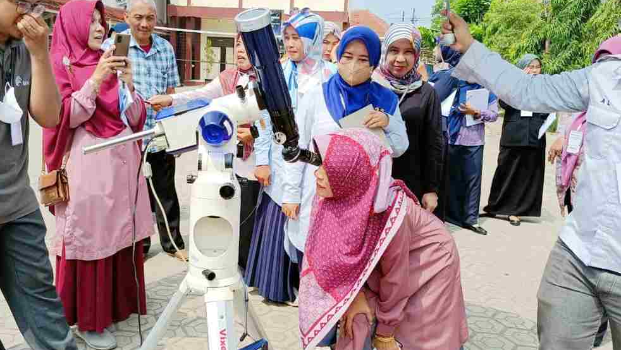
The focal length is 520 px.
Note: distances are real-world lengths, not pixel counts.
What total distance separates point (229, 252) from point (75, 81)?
1.51 m

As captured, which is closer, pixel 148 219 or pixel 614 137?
pixel 614 137

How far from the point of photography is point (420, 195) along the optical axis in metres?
3.12

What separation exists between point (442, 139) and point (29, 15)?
7.48 ft

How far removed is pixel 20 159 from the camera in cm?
204

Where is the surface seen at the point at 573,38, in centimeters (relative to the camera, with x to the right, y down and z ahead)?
(611, -317, 1240)

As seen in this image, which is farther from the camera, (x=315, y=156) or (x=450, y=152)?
(x=450, y=152)

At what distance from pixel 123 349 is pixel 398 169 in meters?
1.82

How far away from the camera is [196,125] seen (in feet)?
5.26

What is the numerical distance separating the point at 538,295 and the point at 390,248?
690 mm

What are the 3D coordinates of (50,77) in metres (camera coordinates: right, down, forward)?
(-1.03, -0.39, 2.00)

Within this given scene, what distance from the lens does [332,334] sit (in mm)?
2056

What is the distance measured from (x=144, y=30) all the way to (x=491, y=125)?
1381cm

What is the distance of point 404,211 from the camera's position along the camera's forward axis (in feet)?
5.77

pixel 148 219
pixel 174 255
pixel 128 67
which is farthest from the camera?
pixel 174 255

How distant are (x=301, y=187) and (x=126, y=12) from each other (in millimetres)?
1899

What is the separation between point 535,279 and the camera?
13.4 ft

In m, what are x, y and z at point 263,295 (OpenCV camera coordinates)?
(-0.31, 0.79, 3.39)

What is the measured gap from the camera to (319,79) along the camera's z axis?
3294 mm

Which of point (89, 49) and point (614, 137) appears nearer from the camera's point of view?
point (614, 137)

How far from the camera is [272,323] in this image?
10.1 ft

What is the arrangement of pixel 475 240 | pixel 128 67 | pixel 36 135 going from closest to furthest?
1. pixel 128 67
2. pixel 475 240
3. pixel 36 135

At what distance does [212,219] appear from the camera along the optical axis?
1.58 meters
